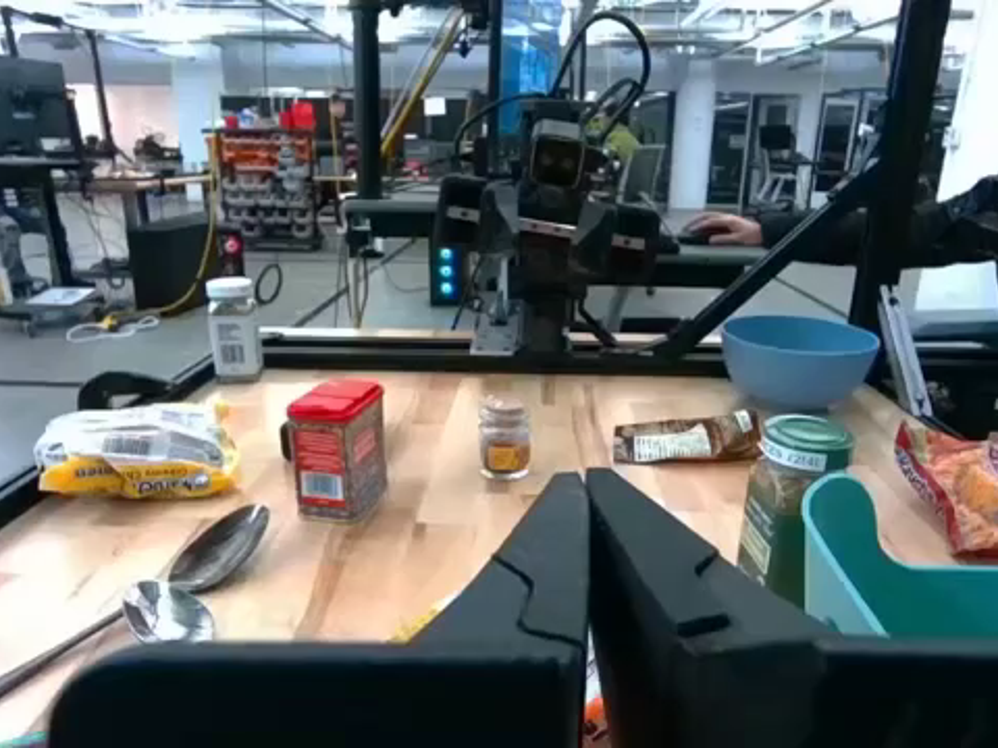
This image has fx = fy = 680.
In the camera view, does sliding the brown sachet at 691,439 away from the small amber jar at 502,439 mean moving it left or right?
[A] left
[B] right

[B] right

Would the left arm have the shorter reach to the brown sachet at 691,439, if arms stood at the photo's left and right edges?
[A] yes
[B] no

[B] no

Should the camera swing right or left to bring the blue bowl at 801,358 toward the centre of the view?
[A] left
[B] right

[B] right

